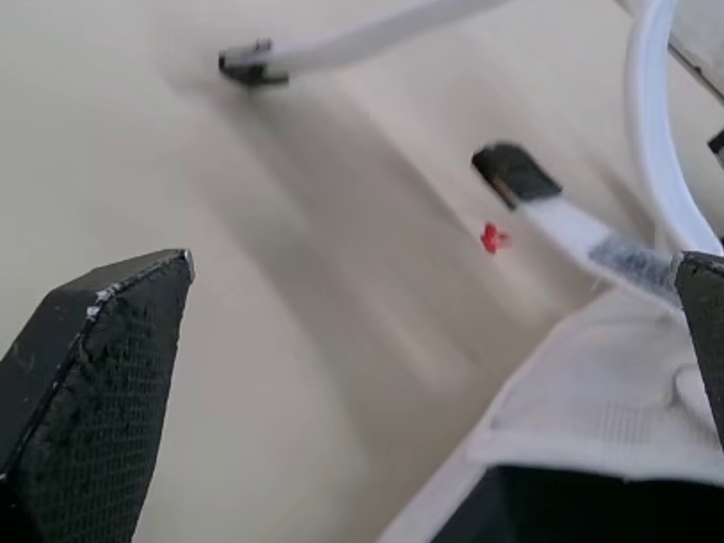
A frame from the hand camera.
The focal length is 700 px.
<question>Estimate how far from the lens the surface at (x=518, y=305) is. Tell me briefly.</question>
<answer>About 21.6 cm from the camera.</answer>
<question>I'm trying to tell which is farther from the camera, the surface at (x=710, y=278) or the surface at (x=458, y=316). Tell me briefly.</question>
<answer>Farther: the surface at (x=458, y=316)</answer>
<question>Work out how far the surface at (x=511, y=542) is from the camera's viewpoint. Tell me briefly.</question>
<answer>Its depth is about 16.2 cm.</answer>
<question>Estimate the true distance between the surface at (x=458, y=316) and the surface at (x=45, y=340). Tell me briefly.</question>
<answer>Straight line: 14.4 cm.</answer>
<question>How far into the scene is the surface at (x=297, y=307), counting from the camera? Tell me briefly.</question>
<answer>I'd estimate 17.5 cm.</answer>
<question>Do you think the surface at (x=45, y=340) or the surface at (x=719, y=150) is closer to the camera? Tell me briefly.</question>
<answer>The surface at (x=45, y=340) is in front.</answer>
